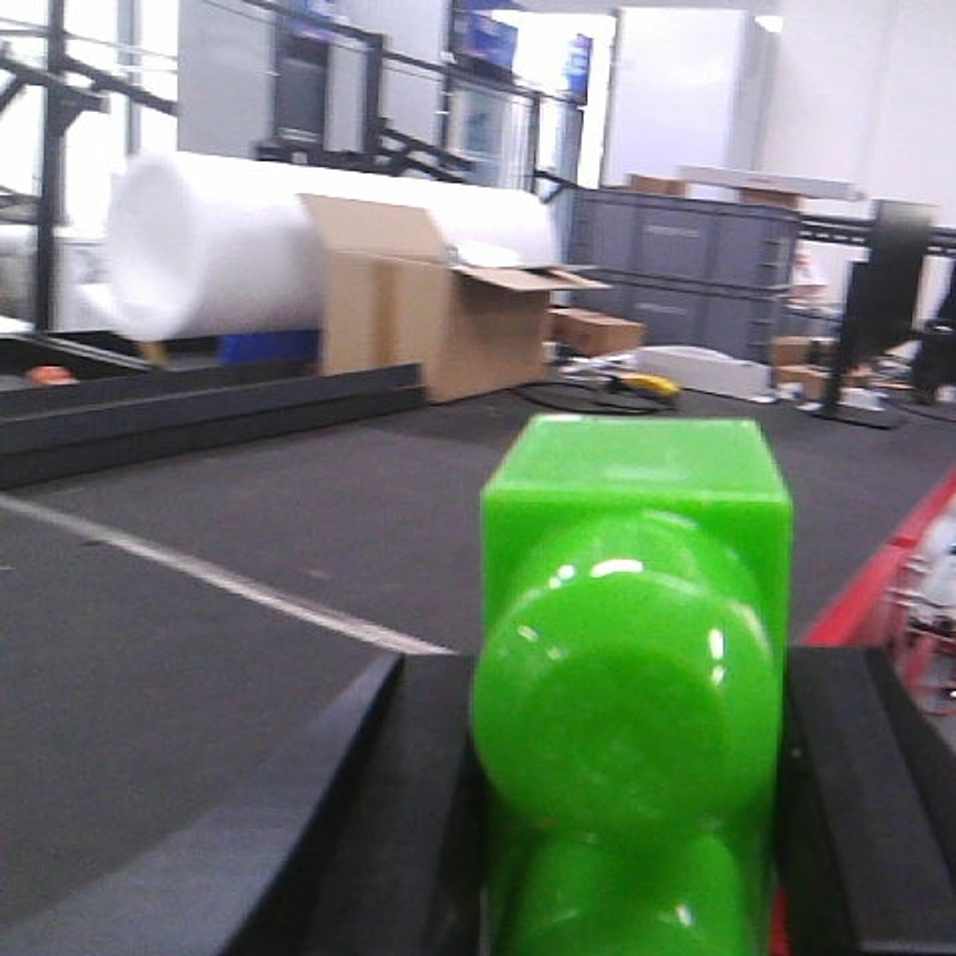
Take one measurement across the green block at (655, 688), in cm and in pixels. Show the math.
Actual size: about 3.0 cm
Edge pixels: (475, 681), (783, 694)
Size in the image = sqrt((783 - 475)^2 + (694 - 681)^2) = 308 px
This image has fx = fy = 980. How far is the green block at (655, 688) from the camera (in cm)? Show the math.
Distance = focal length * actual size / size in the image = 980 * 3.0 / 308 = 9.5 cm
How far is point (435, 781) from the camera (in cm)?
9.8
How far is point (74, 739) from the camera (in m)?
0.67
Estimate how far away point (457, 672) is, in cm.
11.4
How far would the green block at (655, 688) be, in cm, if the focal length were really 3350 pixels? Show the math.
Distance = focal length * actual size / size in the image = 3350 * 3.0 / 308 = 32.6 cm
